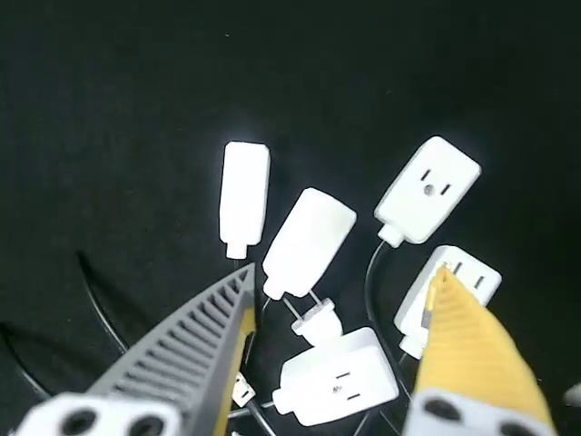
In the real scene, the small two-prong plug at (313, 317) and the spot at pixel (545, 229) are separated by 13.2 centimeters, point to point.
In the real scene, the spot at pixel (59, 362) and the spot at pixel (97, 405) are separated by 17.3 centimeters, point to point.
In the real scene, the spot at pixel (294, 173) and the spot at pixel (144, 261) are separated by 9.4 centimeters, point to point.
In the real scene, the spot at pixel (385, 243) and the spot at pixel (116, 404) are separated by 16.9 centimeters, point to point.
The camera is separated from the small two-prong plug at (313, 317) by 20.4 centimeters.
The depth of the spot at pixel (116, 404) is 7.3 centimeters.
